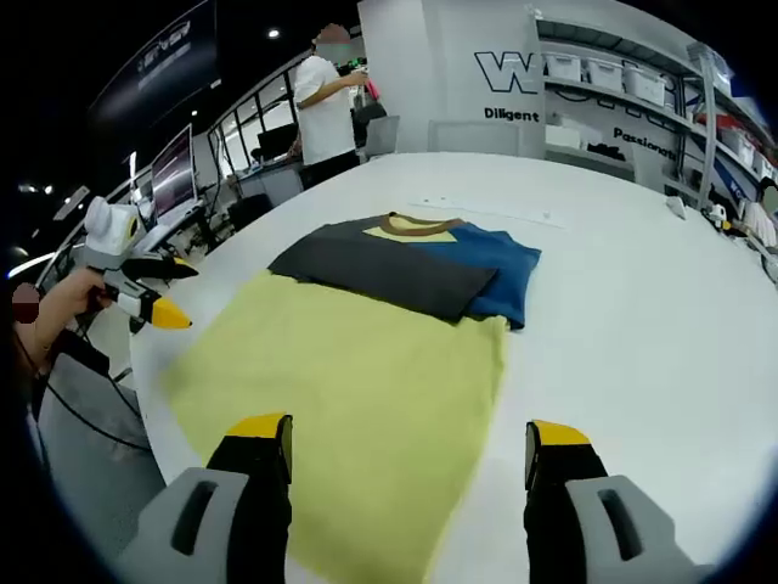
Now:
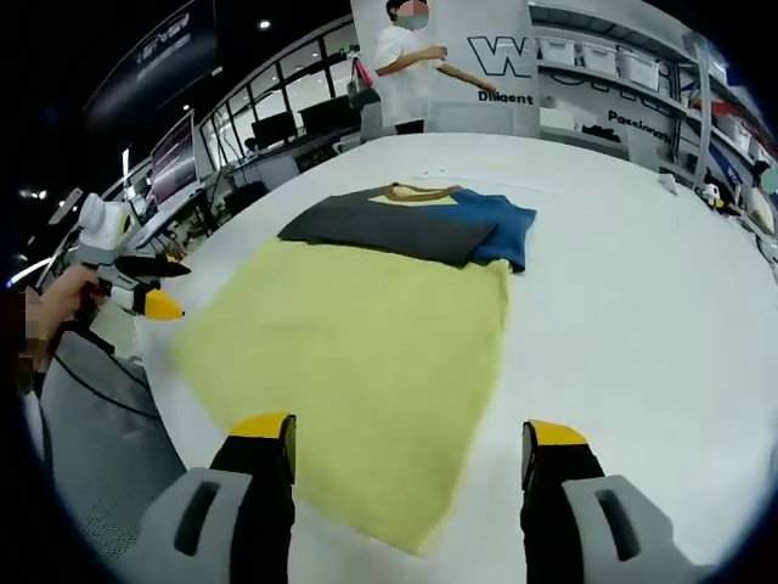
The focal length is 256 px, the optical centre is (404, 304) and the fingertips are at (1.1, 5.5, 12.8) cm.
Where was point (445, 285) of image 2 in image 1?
[437, 344]
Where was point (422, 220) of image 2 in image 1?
[417, 262]
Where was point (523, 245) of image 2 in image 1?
[524, 296]
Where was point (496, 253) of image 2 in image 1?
[494, 308]
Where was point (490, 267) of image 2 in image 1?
[486, 323]
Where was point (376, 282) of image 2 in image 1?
[363, 336]
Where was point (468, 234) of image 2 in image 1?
[466, 282]
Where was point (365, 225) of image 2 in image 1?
[357, 264]
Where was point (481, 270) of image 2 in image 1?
[477, 328]
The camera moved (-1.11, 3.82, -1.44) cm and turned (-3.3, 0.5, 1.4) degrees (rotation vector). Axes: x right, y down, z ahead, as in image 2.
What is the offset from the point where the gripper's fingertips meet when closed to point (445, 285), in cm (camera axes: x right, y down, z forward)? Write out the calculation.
In image 1: (437, 344)
Lens distortion: small
With the camera's turn undone = (437, 344) rotated by (3.3, -0.5, -1.4) degrees = (435, 328)
Disparity in y = 328 - 285 = 43 px
Pixels from centre = 328 - 304 = 24 px
Depth = (focal length * move down - pixels from centre * move ahead) / disparity = (256 * 3.82 - 24 * (-1.44)) / 43 = (977.92 - (-34.56)) / 43 = 1012.48 / 43 = 23.5 cm
Right of the camera = (x - centre x) * depth / focal length = (445 - 404) * 23.5 / 256 = 3.8 cm
Down from the camera = (y - centre y) * depth / focal length = (285 - 304) * 23.5 / 256 = -1.7 cm
Offset = (right, down, depth) - fingertips = (3.8, -1.7, 23.5) - (1.1, 5.5, 12.8) = (2.7, -7.2, 10.7) cm
Would the fingertips close on that exact spot? no
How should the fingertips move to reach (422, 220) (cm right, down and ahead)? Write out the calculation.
In image 1: (417, 262)
Lens distortion: too large to triangulate
Depth by eye ~ 31.2 cm
Right of the camera ~ 2.3 cm
Down from the camera ~ -10.6 cm
Offset = (right, down, depth) - fingertips = (2.3, -10.6, 31.2) - (1.1, 5.5, 12.8) = (1.2, -16.1, 18.4) cm
Would the fingertips close on that exact spot? no
